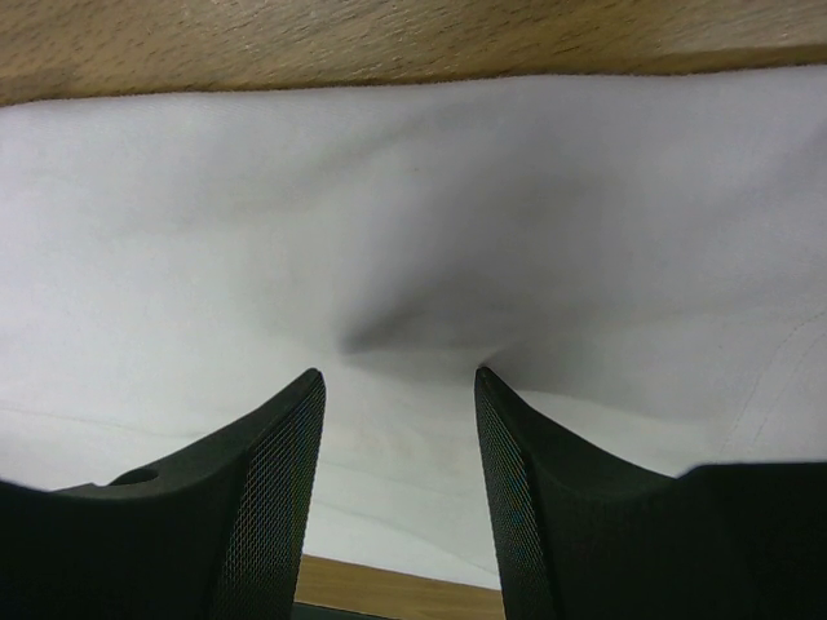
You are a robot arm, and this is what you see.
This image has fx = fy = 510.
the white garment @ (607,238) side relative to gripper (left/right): right
